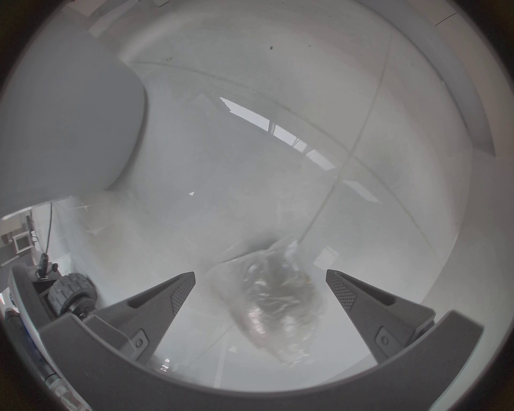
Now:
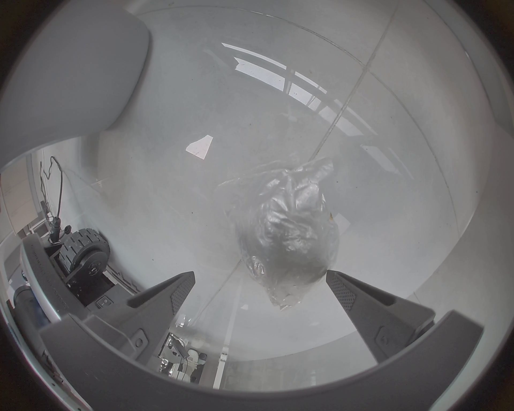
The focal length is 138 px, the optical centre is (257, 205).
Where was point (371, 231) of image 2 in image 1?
hidden
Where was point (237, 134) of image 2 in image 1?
[228, 221]
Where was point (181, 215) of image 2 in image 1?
hidden
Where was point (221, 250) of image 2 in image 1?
[211, 312]
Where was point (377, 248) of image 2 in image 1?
hidden
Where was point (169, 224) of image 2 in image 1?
hidden
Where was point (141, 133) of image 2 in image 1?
[135, 201]
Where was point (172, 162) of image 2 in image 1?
[166, 235]
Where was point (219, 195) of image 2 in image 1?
[211, 270]
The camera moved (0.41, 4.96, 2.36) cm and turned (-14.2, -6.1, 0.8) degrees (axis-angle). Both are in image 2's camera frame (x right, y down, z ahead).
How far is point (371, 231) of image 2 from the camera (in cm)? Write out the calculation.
Match in image 1: hidden, so can't triangulate
Depth by eye ~ 15.0 cm
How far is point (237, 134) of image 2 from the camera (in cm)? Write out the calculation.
Match in image 1: (228, 221)
Lens distortion: too large to triangulate
Depth by eye ~ 12.4 cm
